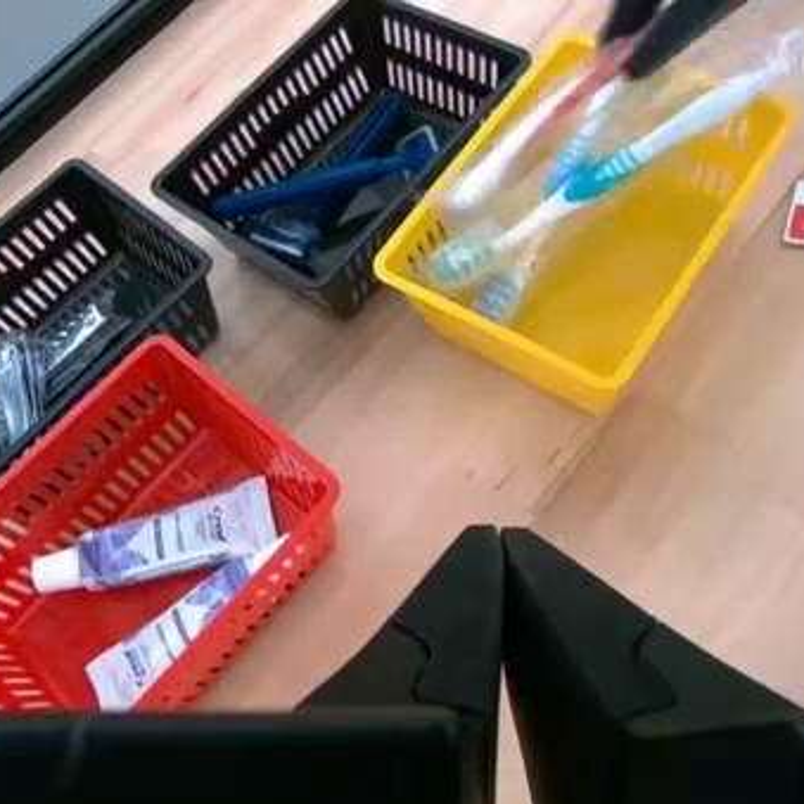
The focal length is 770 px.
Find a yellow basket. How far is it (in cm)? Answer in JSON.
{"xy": [601, 304], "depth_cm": 35.0}
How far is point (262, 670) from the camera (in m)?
0.31
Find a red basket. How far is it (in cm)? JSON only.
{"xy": [164, 439], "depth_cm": 34.2}
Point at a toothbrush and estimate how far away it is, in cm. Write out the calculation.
Location: (480, 247)
Endpoints: (435, 277), (803, 44)
Apparent size = √((803 - 435)² + (277 - 44)²) = 436 px
Actual size ≈ 17.2 cm
Depth = focal length · actual size / apparent size = 770 · 17.2 / 436 = 30.4 cm
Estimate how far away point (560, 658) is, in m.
0.07
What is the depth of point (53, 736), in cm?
3.5
